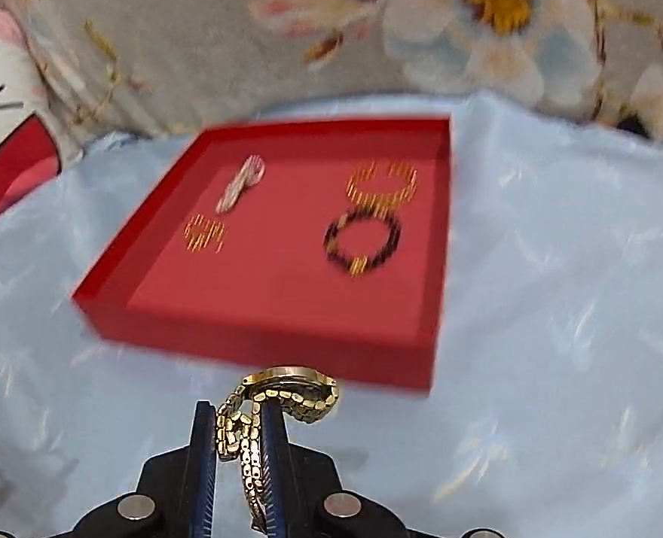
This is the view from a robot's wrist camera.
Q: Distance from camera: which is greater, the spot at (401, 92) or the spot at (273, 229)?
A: the spot at (401, 92)
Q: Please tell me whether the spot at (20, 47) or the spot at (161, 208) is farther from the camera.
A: the spot at (20, 47)
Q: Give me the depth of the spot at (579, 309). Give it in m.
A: around 0.281 metres
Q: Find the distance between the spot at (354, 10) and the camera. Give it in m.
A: around 0.424 metres
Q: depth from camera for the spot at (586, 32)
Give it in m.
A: around 0.362 metres
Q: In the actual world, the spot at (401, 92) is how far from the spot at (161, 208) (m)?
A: around 0.290 metres
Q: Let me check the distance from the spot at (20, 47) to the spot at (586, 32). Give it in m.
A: around 0.744 metres
